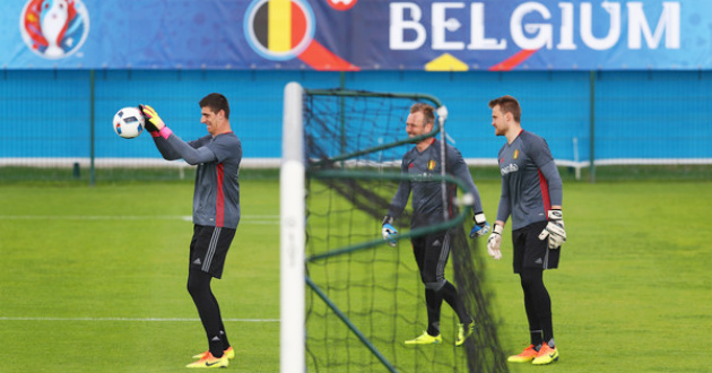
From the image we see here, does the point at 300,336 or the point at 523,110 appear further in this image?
the point at 523,110

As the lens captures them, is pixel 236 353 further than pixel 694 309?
No

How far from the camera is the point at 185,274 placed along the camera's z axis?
25.5 meters

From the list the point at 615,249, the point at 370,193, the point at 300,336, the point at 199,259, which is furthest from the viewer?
the point at 615,249

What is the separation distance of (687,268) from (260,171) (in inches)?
829

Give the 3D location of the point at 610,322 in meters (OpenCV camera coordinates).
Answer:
(2.29, 1.22, 20.27)

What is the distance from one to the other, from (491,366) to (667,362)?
9.35ft

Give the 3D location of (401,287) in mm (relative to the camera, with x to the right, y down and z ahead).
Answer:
(483, 1067, 23828)

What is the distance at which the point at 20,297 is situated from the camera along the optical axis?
22.5m

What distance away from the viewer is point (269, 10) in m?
44.8

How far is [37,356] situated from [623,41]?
28735 millimetres

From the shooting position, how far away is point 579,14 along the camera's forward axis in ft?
147

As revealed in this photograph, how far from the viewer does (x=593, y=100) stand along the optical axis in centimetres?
4628

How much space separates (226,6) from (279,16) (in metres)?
1.08

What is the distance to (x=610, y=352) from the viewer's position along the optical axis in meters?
17.9

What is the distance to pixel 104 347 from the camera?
18250 millimetres

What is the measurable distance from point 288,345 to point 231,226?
717 centimetres

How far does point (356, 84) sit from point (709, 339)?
91.6 feet

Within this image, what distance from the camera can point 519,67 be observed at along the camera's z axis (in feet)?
146

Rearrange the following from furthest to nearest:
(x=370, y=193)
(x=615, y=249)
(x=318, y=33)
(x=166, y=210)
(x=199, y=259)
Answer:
(x=318, y=33) → (x=166, y=210) → (x=615, y=249) → (x=370, y=193) → (x=199, y=259)

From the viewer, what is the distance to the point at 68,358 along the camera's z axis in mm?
17375

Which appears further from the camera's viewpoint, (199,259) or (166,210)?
(166,210)

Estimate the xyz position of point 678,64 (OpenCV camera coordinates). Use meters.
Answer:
(6.40, -2.41, 44.84)
